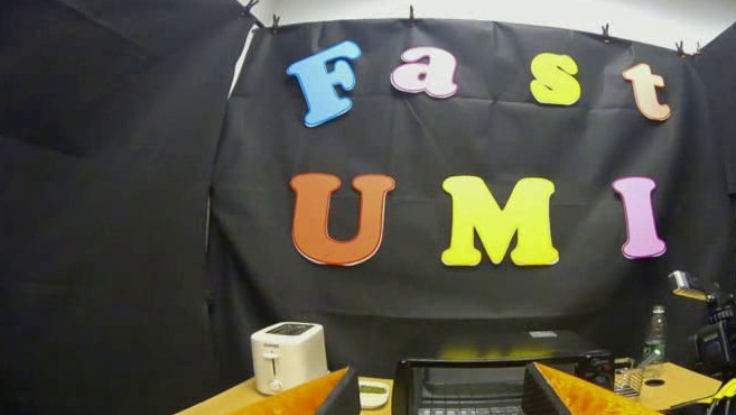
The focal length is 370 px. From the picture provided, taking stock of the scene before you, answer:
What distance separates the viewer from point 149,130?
2.682 feet

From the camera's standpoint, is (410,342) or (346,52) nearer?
(410,342)

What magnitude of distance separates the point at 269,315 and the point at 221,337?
18.9cm

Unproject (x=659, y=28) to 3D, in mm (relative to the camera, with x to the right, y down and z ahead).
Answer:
(1470, -1141, 1203)

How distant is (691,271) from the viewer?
72.9 centimetres

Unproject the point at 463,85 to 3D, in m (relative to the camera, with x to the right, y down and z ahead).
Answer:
(0.288, -0.445, 1.053)

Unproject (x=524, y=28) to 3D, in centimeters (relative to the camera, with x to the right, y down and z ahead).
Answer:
(53.8, -76.6, 108.0)

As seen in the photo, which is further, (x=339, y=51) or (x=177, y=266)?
(x=339, y=51)

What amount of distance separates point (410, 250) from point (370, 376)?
40.8 cm

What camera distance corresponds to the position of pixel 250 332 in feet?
3.167

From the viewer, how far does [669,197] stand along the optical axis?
0.803 metres

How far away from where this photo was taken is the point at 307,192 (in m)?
1.036

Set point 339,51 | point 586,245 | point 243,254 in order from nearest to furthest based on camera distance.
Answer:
point 586,245
point 243,254
point 339,51

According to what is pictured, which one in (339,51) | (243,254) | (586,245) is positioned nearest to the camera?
(586,245)

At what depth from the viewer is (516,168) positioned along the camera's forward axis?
37.66 inches

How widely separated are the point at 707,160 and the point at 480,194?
0.863 m

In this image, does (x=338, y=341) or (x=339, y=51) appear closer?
(x=338, y=341)

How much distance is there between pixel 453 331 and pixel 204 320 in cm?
70.7

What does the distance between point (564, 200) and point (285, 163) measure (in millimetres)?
839

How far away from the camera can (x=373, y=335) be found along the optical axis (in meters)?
0.896

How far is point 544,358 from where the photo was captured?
39.5 cm

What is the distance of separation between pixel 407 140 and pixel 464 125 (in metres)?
0.180

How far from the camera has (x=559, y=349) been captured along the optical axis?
1.447 feet
